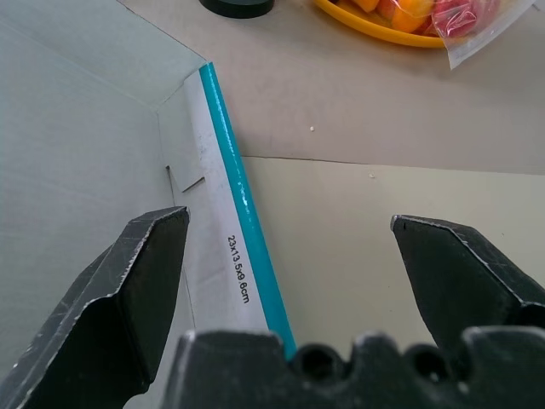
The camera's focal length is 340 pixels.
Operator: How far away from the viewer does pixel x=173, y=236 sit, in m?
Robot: 0.086 m
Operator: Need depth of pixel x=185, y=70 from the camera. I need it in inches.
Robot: 7.9 in
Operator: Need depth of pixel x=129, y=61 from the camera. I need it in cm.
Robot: 18.9 cm
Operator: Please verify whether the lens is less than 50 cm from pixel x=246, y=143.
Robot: Yes
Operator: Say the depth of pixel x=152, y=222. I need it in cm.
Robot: 7.6 cm
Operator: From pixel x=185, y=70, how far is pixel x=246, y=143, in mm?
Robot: 58 mm
